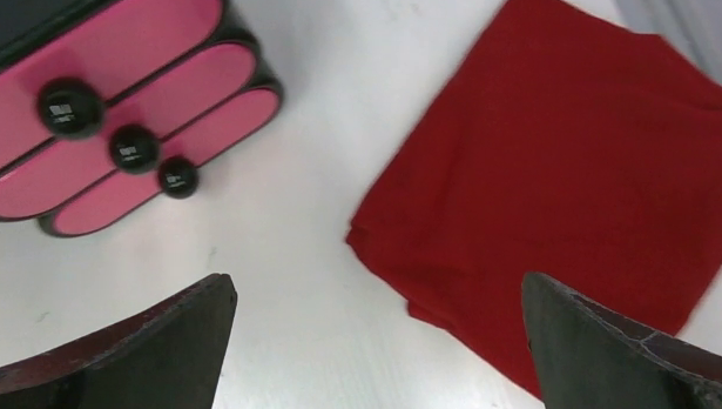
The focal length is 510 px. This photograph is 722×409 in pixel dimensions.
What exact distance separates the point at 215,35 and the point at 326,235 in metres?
0.16

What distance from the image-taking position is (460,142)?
1.176 feet

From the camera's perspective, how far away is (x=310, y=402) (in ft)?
1.16

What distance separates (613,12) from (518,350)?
0.28m

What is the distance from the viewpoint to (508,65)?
1.208ft

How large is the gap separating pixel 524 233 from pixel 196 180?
0.23 meters

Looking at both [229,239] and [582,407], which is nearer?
[582,407]

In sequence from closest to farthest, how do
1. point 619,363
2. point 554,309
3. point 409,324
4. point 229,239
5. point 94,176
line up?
point 619,363
point 554,309
point 94,176
point 409,324
point 229,239

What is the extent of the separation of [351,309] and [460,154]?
13.5 centimetres

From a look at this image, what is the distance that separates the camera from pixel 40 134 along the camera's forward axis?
27.1 cm

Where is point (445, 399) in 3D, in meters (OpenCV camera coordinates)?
(0.059, 0.135, 0.344)

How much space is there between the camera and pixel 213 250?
1.267 ft

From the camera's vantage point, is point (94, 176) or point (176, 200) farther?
point (176, 200)

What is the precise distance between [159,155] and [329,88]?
0.496ft

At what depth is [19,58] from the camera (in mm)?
229

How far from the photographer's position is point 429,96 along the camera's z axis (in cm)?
39.6

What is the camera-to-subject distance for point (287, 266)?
377mm

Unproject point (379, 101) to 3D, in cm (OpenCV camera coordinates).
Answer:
(1.5, -8.0, 40.0)

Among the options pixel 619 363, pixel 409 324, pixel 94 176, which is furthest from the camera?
pixel 409 324

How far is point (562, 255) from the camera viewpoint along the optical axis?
0.34 metres

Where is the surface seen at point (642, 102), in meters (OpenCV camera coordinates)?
(0.198, -0.071, 0.351)

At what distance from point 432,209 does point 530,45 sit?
14.1 cm

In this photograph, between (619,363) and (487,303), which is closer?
(619,363)
